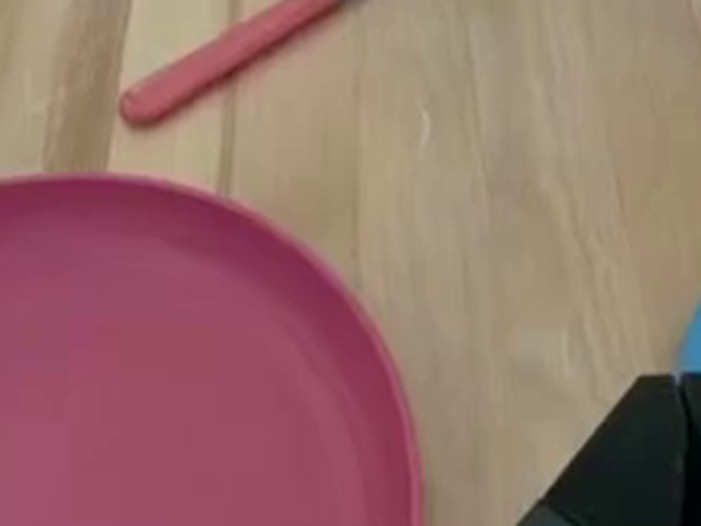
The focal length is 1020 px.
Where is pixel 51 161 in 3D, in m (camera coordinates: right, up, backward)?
(-0.106, 0.038, -0.402)

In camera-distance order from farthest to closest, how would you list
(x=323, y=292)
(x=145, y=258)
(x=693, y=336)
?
(x=145, y=258) → (x=323, y=292) → (x=693, y=336)

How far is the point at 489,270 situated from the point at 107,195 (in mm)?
125

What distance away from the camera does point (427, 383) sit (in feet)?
1.050

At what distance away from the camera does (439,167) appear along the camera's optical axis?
36.7 centimetres

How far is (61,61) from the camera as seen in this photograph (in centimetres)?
43.3

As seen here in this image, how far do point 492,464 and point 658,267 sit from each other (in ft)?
0.285

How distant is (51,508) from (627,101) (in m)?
0.234

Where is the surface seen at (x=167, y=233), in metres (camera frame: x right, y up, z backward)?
(-0.057, 0.010, -0.347)

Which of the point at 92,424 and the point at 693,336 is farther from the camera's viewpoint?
the point at 92,424

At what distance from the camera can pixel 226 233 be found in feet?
1.105

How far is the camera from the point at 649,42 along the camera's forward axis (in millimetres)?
383

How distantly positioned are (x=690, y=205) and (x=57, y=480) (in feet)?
0.717

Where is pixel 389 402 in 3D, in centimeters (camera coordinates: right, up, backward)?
(1.2, -3.9, -29.1)

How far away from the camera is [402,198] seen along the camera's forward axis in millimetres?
362

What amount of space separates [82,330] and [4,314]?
0.084ft

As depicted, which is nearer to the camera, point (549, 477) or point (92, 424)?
point (549, 477)

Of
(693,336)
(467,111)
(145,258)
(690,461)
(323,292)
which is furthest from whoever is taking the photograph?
(467,111)

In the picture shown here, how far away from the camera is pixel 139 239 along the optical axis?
13.83 inches

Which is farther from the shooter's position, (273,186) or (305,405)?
(273,186)

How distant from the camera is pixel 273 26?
413 millimetres

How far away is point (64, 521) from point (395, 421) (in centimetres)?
10.4

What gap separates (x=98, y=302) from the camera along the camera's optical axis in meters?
0.354
